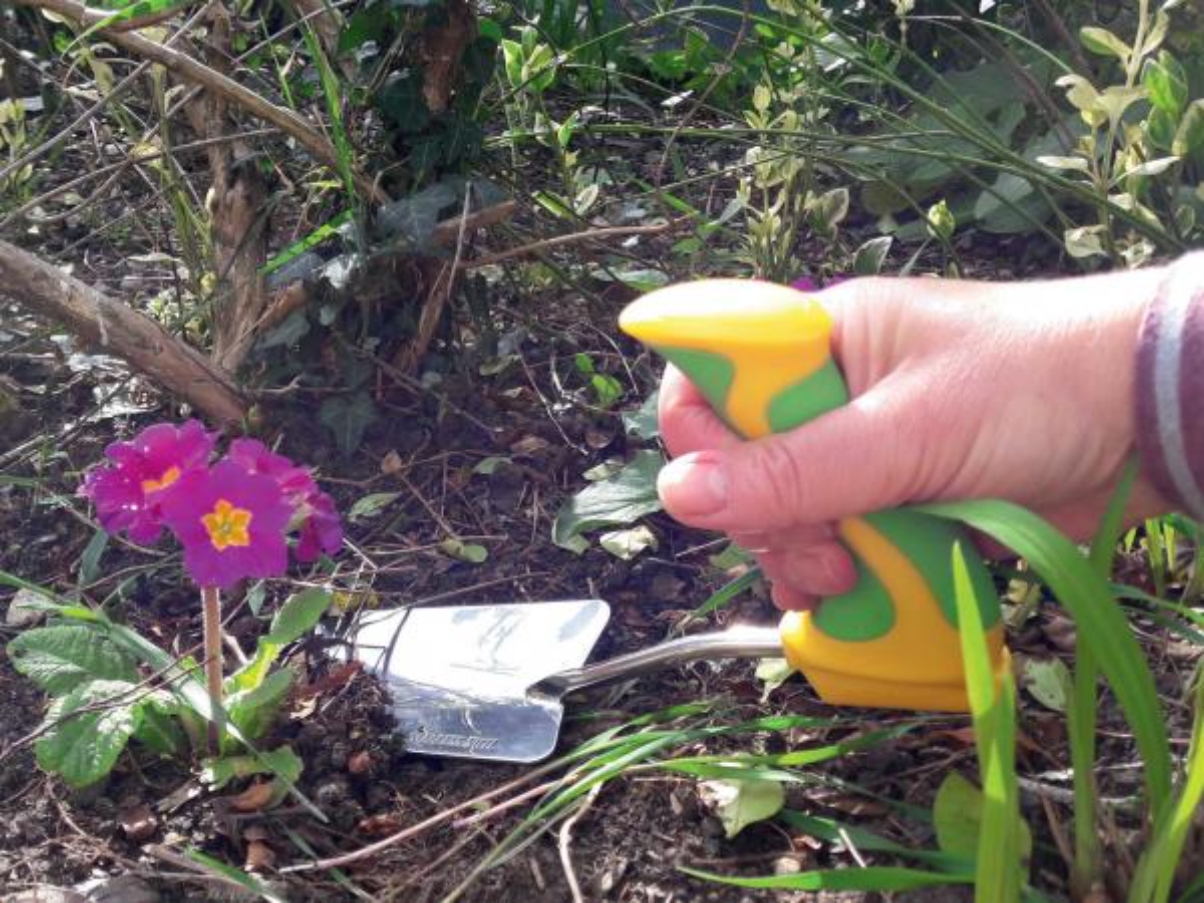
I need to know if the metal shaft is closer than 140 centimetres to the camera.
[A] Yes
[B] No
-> A
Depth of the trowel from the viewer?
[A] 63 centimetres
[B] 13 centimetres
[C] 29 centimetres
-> A
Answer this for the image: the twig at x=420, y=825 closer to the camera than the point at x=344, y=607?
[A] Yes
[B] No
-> A
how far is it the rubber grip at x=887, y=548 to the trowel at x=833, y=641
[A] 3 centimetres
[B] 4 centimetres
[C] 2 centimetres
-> B
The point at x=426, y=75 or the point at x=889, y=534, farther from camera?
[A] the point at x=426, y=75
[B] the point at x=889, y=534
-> A
